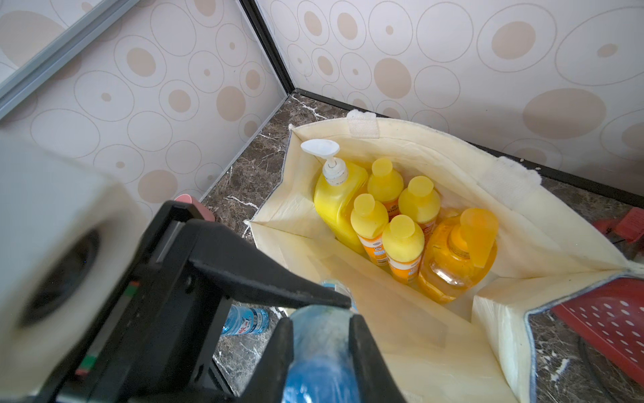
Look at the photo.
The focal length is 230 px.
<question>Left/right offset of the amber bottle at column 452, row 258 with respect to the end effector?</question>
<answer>Right: 159 millimetres.</answer>
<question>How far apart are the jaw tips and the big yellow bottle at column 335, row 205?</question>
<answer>About 257 millimetres.</answer>
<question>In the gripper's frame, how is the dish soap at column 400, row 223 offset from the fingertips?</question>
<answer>Right: 92 millimetres, then down: 54 millimetres, then forward: 165 millimetres.</answer>
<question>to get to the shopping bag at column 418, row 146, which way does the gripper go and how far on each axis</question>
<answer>Right: 117 millimetres, then up: 20 millimetres, then forward: 212 millimetres.</answer>
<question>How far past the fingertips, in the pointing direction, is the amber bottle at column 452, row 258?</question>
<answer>About 154 millimetres.</answer>
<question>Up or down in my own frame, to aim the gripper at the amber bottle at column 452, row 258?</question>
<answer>Down.</answer>
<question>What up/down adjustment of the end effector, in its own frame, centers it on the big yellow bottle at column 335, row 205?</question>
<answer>Down: 74 millimetres.</answer>
